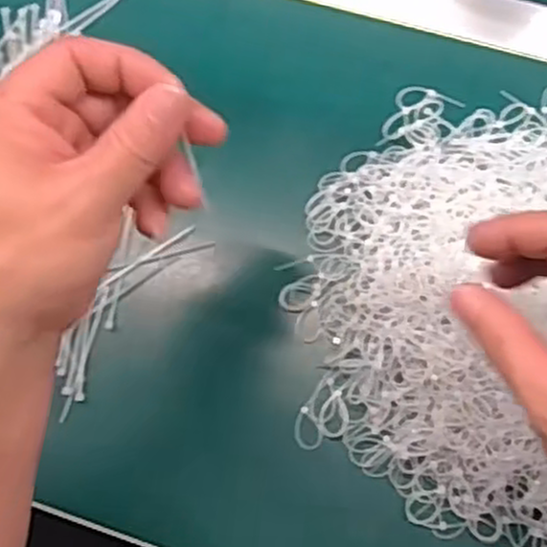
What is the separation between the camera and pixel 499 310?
0.295 metres

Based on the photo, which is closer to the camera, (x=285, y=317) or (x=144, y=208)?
(x=144, y=208)

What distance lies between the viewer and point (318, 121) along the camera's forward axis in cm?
48.0

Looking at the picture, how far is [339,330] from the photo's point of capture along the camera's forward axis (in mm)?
428

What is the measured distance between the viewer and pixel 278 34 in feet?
1.661

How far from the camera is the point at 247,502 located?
0.437 meters

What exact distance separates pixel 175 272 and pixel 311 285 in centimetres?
8.3

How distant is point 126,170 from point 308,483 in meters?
0.211

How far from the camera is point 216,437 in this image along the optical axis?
449mm

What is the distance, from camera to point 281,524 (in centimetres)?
43.0

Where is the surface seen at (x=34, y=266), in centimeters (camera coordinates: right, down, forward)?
(-8.6, -0.3, 30.3)

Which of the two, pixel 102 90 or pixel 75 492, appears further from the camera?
pixel 75 492

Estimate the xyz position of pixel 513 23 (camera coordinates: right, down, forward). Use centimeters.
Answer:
(18.4, -19.3, 55.8)

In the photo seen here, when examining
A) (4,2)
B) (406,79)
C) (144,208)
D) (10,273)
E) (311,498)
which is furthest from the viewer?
(4,2)

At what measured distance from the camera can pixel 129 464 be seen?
0.450 m

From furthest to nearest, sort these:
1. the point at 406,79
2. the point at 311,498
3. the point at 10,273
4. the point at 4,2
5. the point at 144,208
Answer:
the point at 4,2
the point at 406,79
the point at 311,498
the point at 144,208
the point at 10,273

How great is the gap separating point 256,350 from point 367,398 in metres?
0.075

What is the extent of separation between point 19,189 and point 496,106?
0.284 m

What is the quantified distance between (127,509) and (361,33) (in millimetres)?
322

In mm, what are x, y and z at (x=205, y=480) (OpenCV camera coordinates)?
(-35, 115, 445)

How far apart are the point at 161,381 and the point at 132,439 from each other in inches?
1.36

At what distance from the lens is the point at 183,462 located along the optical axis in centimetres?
44.9

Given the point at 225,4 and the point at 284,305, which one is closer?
the point at 284,305
